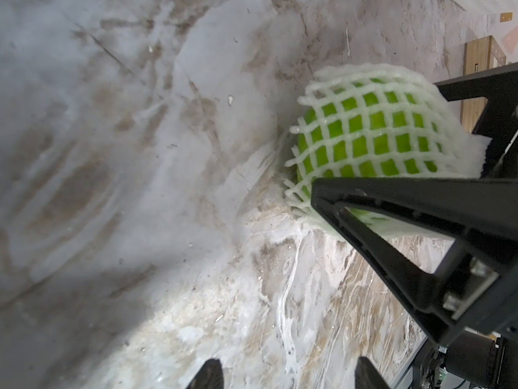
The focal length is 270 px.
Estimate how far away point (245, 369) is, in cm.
14.9
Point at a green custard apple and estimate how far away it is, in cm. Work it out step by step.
Location: (370, 142)
Edge pixels: (294, 167), (447, 103)
Apparent span = sqrt((447 - 294)**2 + (167 - 103)**2) = 166 px
True span ~ 7.9 cm
Distance from the camera = focal length * true span / apparent span = 270 * 7.9 / 166 = 12.8 cm
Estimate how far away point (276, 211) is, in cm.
15.5
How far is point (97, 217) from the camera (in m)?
0.095
